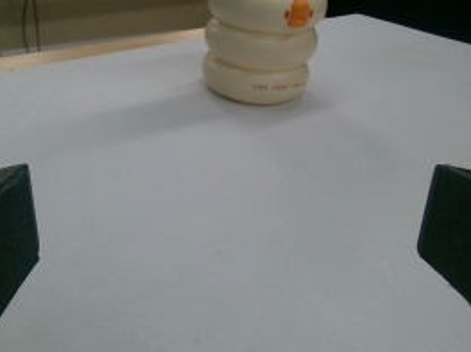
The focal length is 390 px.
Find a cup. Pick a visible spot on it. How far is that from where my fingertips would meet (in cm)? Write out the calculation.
Where the fingertips would meet: at (220, 178), depth ~ 11.2 cm
Cup: at (267, 38), depth ~ 32.3 cm
Forward = object depth - fingertip depth = 32.3 - 11.2 = 21.1 cm
Right of the fingertips ~ 5.8 cm
Down from the fingertips ~ -11.3 cm
Total distance = sqrt(forward**2 + right**2 + down**2) = sqrt(21.1**2 + 5.8**2 + (-11.3)**2) = 24.6 cm
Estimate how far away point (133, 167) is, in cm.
27.6
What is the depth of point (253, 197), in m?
0.255
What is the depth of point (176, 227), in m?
0.227
